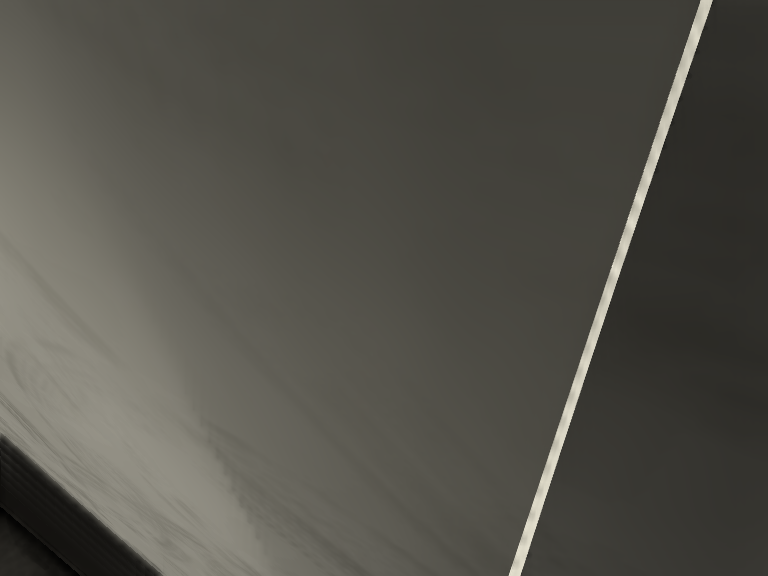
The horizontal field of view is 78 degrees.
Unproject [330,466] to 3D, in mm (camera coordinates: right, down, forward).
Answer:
(-46, 155, 414)

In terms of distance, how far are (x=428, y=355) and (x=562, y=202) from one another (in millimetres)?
118

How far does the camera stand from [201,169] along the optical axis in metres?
0.263

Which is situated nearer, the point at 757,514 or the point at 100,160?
the point at 757,514

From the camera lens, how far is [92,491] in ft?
4.647

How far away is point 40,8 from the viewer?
25.2 centimetres

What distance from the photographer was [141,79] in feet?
0.803

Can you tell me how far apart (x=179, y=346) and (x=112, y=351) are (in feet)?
0.530

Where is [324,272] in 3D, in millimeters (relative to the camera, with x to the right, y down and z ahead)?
(-33, -9, 262)

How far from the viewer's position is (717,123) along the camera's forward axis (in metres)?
0.134

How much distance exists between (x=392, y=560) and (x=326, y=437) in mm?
183

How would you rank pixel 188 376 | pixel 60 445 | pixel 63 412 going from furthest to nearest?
pixel 60 445
pixel 63 412
pixel 188 376

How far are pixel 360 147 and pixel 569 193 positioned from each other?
8.6 centimetres

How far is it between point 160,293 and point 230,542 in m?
0.628

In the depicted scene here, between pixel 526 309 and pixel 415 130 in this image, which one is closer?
pixel 415 130

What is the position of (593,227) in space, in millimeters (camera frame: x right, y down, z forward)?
(75, -22, 170)

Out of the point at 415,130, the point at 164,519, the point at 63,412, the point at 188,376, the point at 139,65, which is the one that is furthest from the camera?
the point at 164,519

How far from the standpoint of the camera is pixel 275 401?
0.393 m

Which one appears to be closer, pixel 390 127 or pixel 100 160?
pixel 390 127

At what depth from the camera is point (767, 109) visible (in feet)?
0.417

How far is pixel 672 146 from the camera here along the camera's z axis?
0.143m

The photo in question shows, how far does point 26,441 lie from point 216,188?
1729 mm

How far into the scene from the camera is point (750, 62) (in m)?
0.123
